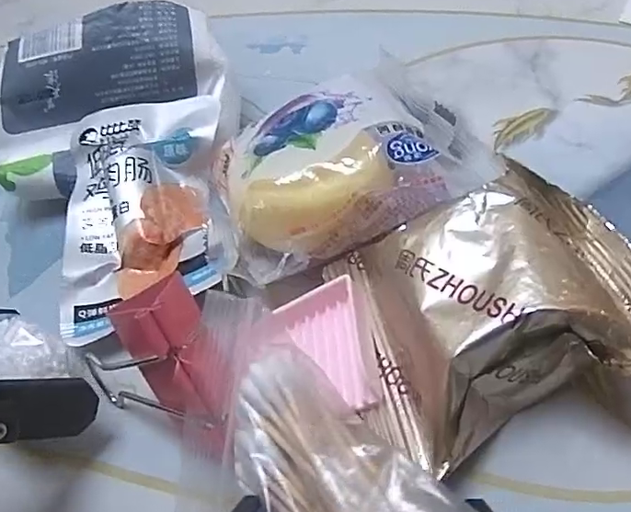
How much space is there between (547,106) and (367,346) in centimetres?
16.6

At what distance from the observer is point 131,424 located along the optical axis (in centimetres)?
22.1

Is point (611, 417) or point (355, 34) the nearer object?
point (611, 417)

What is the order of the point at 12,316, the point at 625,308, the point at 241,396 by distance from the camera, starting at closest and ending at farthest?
the point at 241,396 < the point at 625,308 < the point at 12,316

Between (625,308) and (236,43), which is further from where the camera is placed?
(236,43)

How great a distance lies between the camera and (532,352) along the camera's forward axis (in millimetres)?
174

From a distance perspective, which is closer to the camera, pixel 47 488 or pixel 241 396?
pixel 241 396

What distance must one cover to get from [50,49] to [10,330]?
0.144 metres

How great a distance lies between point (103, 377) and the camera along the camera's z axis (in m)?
0.233

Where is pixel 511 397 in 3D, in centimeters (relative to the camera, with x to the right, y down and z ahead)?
(5.5, 3.9, 18.4)

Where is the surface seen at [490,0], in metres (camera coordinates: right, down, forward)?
(0.098, -0.152, 0.372)

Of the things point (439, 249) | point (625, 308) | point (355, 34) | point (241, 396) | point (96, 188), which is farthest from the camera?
point (355, 34)

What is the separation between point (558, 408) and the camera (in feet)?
0.634

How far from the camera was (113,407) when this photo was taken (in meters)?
0.228

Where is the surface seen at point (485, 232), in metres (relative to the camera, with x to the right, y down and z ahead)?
(0.047, -0.007, 0.188)

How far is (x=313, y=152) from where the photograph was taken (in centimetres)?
22.5

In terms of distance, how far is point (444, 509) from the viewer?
0.122 meters

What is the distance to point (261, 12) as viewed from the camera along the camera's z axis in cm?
41.2

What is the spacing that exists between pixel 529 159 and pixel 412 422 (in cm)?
14.1

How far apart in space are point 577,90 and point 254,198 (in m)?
0.168

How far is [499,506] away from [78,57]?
0.827ft

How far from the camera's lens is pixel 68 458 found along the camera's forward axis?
21.7 centimetres

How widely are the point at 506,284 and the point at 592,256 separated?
0.090ft
